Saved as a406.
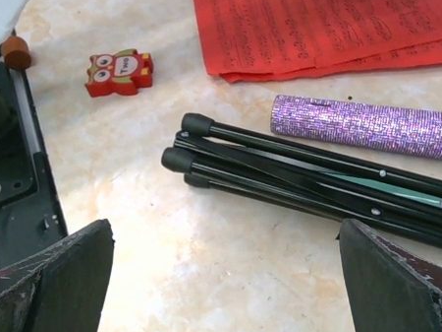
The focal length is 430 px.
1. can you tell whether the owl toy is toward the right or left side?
left
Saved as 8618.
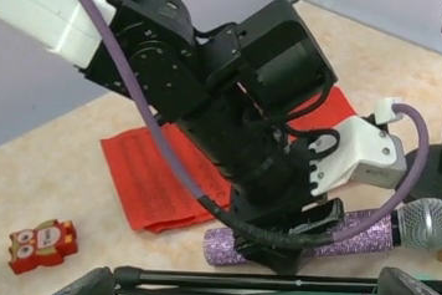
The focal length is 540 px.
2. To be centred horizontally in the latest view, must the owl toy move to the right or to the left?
right
